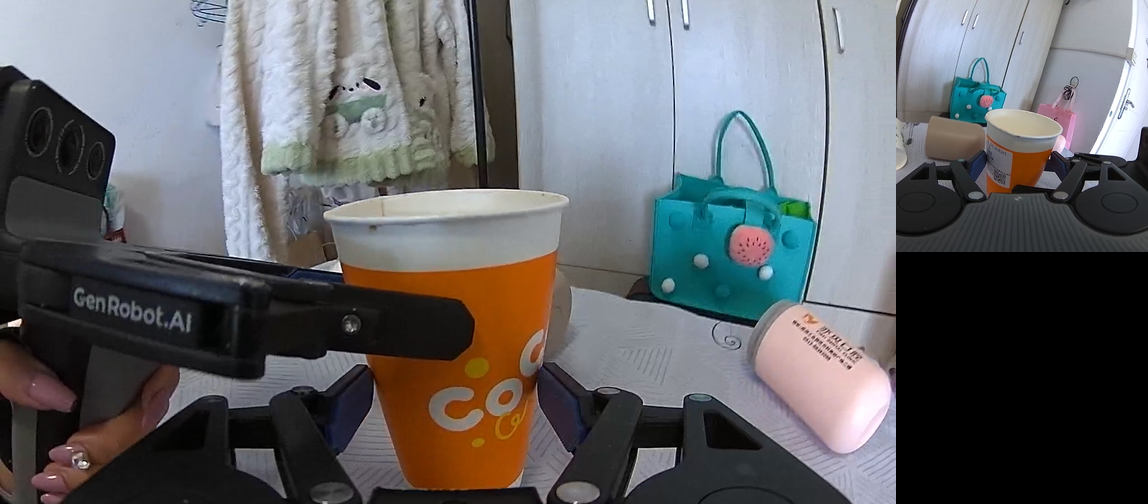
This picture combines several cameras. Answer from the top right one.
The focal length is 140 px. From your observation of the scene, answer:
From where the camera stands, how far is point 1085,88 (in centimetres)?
85.6

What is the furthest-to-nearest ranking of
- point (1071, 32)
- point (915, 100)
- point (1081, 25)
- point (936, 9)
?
point (1071, 32), point (1081, 25), point (915, 100), point (936, 9)

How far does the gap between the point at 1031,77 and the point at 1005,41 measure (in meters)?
0.373

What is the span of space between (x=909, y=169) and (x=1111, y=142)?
44.64 inches

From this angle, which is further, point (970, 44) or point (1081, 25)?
point (1081, 25)

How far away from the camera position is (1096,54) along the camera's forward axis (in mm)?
770

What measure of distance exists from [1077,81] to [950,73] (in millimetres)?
818

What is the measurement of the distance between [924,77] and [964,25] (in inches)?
14.59

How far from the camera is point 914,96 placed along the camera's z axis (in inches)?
25.18

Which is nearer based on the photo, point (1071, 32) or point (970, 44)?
point (970, 44)

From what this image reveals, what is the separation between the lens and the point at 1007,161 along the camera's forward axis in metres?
0.126

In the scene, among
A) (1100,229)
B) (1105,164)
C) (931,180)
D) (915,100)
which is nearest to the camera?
(1100,229)

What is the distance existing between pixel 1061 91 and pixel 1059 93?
0.061 feet

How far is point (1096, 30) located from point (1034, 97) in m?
0.759

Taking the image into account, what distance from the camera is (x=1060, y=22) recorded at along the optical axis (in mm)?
985

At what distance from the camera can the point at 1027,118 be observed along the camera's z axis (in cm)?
17.1

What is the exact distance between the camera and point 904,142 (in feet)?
0.727

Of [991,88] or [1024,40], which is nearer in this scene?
[991,88]

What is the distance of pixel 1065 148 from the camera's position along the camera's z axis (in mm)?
462

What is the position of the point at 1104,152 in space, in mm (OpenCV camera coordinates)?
(621, 204, 943)

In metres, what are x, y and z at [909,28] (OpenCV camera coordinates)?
(-0.580, -0.498, 0.439)

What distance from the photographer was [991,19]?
2.276ft

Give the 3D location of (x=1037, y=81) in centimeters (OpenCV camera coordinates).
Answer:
(12.8, -36.6, 116.4)
